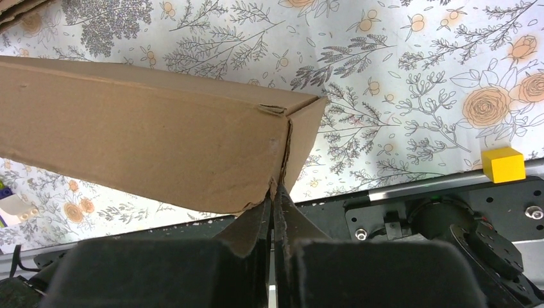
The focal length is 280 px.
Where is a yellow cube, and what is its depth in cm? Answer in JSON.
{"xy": [503, 163], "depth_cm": 25.9}
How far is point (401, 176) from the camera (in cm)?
31.2
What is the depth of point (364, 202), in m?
0.331
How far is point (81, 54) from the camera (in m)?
0.365
